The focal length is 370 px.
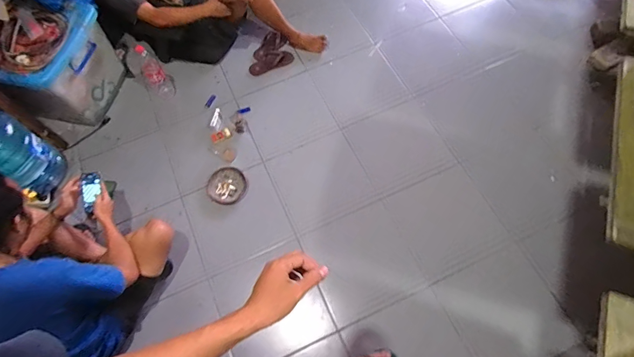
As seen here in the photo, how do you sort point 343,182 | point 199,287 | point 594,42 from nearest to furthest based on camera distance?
point 199,287, point 343,182, point 594,42

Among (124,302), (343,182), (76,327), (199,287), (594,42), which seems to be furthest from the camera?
(594,42)

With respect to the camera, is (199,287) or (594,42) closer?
(199,287)

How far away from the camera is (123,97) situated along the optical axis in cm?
188.6

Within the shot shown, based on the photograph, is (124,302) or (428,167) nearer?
(124,302)

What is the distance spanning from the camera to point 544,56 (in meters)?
1.904

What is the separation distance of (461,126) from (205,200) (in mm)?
1243

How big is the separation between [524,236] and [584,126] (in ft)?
2.388

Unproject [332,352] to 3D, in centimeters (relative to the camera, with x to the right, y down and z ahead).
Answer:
(5.8, 65.9, 140.7)

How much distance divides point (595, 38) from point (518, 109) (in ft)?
1.967

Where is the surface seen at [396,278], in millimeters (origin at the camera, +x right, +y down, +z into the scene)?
(319, 401, 1488)

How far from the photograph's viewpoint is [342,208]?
1.645 meters

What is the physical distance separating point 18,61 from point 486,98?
2.068m

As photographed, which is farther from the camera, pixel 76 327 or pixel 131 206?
pixel 131 206

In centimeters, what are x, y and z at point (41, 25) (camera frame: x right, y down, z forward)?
(-117.0, -64.8, 157.6)

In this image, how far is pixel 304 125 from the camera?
1799 mm

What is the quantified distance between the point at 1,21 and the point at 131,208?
896 millimetres

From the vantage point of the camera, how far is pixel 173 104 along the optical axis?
1.900 meters

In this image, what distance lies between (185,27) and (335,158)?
972mm

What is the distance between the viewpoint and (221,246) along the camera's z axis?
159.9 cm

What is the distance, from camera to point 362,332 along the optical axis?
142.7 cm

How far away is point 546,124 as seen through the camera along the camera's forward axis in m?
1.742

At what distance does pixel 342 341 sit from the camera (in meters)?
1.420
